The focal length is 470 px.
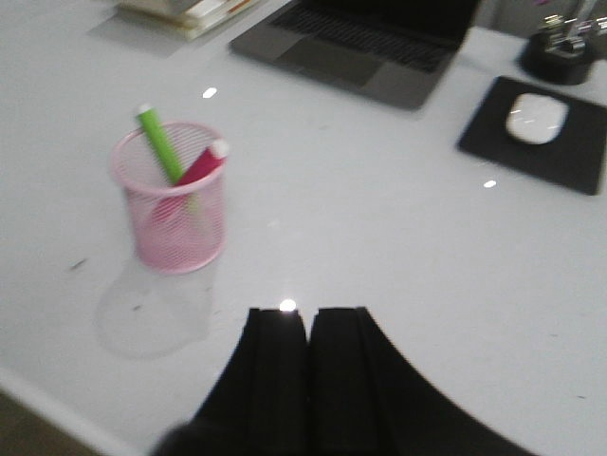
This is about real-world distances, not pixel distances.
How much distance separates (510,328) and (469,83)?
1.321ft

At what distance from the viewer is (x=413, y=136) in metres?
0.58

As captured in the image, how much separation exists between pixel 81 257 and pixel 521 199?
0.45 metres

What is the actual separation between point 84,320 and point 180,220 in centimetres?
11.3

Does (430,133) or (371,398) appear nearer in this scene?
(371,398)

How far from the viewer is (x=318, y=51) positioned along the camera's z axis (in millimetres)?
692

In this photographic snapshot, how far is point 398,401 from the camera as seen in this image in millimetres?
79

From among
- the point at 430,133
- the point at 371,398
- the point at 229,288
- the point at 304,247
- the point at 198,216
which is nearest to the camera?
the point at 371,398

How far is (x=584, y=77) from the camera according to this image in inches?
27.01

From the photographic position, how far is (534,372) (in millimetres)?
372

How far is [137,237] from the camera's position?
1.305 feet

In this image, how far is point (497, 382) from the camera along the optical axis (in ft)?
1.20

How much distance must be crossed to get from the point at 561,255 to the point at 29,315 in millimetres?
481

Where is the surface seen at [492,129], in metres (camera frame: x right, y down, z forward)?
(0.243, -0.110, 0.594)

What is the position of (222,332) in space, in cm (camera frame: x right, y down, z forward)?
(-6.4, 9.3, 38.0)

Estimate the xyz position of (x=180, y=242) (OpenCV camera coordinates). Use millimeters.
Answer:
(-100, 21, 390)

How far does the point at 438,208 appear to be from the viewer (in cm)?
49.4

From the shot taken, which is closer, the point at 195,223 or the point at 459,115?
the point at 195,223

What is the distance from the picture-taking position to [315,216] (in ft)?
1.56

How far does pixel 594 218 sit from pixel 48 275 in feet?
1.77

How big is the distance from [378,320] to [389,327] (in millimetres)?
10

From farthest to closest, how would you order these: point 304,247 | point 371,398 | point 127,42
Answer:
point 127,42 → point 304,247 → point 371,398

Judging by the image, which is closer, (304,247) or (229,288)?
(229,288)
